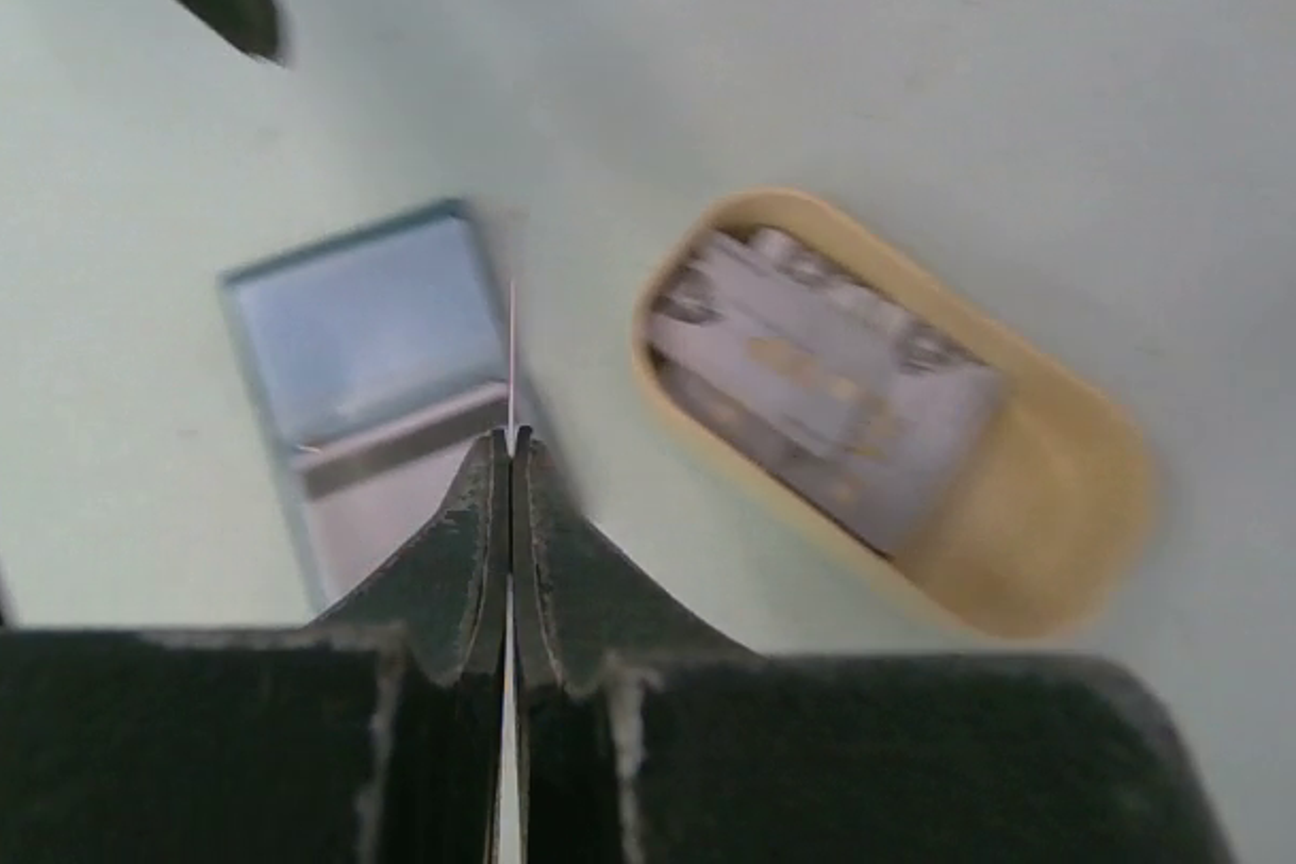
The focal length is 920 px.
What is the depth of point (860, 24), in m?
0.417
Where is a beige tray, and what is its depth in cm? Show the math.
Position in the image: (1022, 550)
Edge pixels: (664, 263), (1118, 579)
Span in the image = sqrt((1118 - 664)**2 + (579 - 263)**2) = 553 px
True span ~ 20.0 cm
Distance from the camera = focal length * true span / span in the image = 920 * 20.0 / 553 = 33.3 cm
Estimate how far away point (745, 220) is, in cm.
36.9
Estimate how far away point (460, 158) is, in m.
0.397
